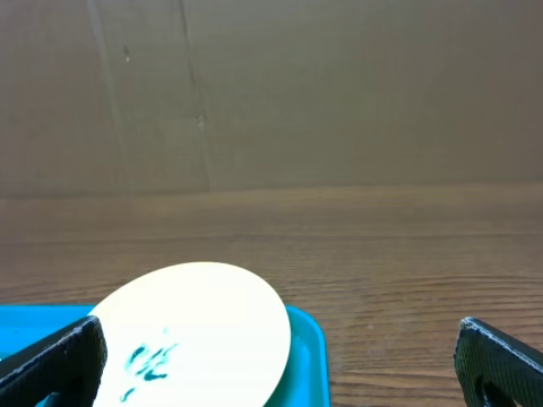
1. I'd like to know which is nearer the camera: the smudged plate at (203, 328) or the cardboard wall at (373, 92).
the smudged plate
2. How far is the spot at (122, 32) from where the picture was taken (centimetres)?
about 55.9 centimetres
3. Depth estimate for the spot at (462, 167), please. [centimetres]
about 59.4 centimetres
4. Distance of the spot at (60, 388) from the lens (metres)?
about 0.079 metres
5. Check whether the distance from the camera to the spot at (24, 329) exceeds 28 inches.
no
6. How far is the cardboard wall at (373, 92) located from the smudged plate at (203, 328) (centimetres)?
about 42.6 centimetres
